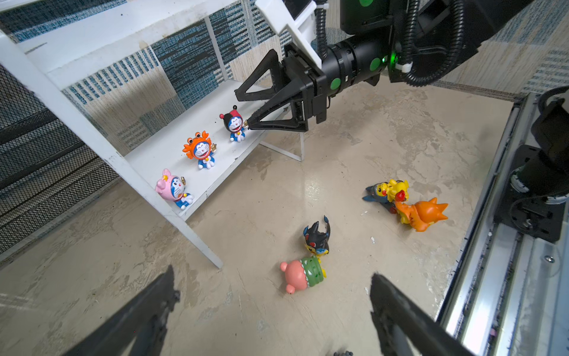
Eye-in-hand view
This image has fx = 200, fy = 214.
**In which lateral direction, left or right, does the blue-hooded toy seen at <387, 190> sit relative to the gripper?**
right

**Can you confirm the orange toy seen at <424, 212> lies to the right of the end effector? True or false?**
True

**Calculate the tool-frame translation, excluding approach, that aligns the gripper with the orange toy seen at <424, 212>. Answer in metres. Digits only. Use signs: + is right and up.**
[0.256, -0.117]

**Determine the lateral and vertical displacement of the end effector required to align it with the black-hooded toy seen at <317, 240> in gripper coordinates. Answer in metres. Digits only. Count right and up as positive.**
[0.072, -0.142]

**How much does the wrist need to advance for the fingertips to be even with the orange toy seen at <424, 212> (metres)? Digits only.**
0.202

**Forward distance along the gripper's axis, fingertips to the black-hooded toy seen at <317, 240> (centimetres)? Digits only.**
17.1

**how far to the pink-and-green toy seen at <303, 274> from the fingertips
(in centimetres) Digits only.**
23.4

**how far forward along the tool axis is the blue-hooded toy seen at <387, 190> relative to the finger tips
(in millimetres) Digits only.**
247

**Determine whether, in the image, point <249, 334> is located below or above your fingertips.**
Below

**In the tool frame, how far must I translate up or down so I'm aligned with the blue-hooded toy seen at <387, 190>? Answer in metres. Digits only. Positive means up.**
-0.105

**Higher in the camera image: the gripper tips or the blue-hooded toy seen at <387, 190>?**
The blue-hooded toy seen at <387, 190>

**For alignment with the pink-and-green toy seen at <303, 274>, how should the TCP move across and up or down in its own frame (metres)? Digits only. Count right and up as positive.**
[0.048, -0.179]

